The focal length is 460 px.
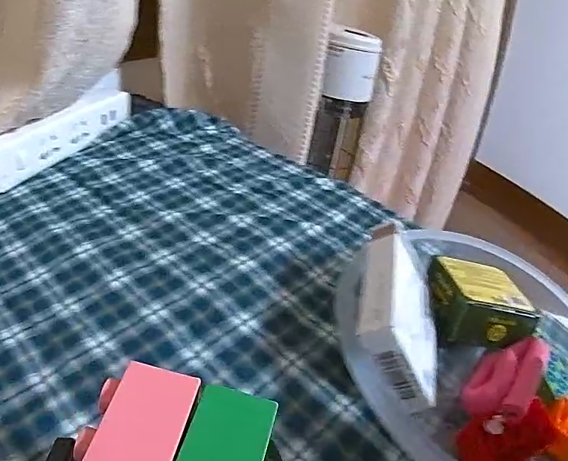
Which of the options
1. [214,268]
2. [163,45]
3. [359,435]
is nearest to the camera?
[359,435]

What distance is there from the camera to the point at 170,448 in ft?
0.297

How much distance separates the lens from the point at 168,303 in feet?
0.884

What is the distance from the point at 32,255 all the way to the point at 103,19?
0.222 metres

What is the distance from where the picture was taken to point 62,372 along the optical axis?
0.213m

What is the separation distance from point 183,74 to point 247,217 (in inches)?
12.18

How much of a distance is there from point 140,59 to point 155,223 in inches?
12.92

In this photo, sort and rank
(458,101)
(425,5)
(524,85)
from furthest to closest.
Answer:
1. (524,85)
2. (458,101)
3. (425,5)

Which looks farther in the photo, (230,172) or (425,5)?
(425,5)

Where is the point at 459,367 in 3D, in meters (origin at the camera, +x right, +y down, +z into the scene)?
(0.117, 0.081, 0.277)

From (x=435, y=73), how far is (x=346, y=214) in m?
0.923

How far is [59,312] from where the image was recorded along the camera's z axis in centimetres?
24.8

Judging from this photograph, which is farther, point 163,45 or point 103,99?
point 163,45

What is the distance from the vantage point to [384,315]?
8.65 inches

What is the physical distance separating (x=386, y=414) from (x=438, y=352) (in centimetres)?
10.3

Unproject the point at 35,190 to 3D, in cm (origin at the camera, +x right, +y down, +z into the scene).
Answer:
(-20.9, -4.2, 35.8)

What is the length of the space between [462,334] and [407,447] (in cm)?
11.1

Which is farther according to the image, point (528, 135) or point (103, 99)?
point (528, 135)

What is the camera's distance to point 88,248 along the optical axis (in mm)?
300

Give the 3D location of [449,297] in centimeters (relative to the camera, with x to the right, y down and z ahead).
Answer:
(10.9, 3.8, 28.7)

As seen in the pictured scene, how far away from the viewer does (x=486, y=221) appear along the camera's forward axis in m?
2.260

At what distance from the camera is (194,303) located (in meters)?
0.273

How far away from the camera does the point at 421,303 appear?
0.273 m
